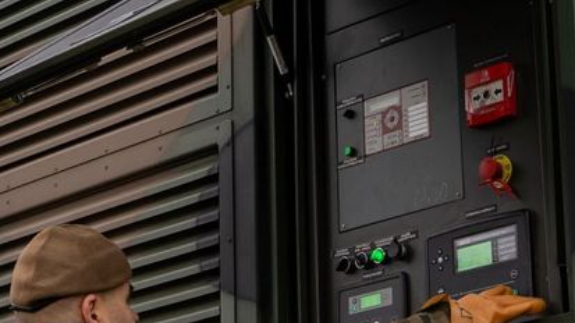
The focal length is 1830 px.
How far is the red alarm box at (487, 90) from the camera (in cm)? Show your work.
Endpoints: (490, 62), (490, 125)
Actual span ≈ 12.7 cm
Span in pixels = 125 - 62 = 63 px
Distance from the camera = focal length · actual span / span in pixels = 1830 · 12.7 / 63 = 368.9 cm
